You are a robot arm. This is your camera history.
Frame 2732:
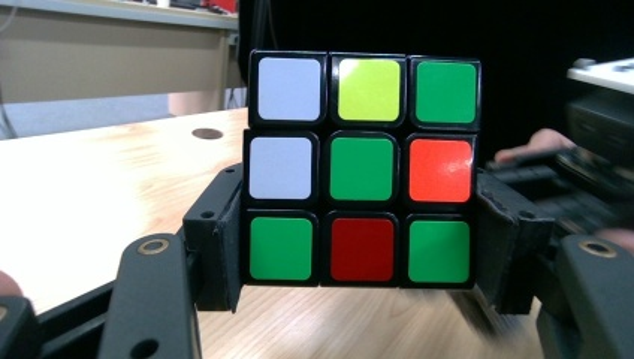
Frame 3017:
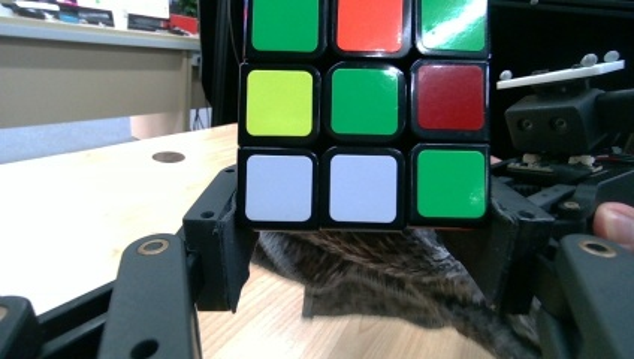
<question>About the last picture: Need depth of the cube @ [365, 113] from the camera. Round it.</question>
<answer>3 inches</answer>
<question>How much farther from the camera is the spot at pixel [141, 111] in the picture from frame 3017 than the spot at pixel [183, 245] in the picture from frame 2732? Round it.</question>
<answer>66 inches</answer>
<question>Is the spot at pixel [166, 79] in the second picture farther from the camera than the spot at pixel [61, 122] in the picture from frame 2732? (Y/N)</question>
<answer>Y</answer>
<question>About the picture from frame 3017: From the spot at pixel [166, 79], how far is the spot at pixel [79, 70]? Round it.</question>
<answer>17 inches</answer>
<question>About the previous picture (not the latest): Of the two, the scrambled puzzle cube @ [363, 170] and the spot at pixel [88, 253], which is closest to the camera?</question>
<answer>The scrambled puzzle cube @ [363, 170]</answer>
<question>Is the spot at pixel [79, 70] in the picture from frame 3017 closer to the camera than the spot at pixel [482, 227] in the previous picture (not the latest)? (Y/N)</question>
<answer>N</answer>
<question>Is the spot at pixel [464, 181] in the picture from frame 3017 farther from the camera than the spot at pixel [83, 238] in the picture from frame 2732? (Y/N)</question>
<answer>N</answer>
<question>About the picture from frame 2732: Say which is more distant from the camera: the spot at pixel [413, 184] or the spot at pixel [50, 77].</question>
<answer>The spot at pixel [50, 77]</answer>
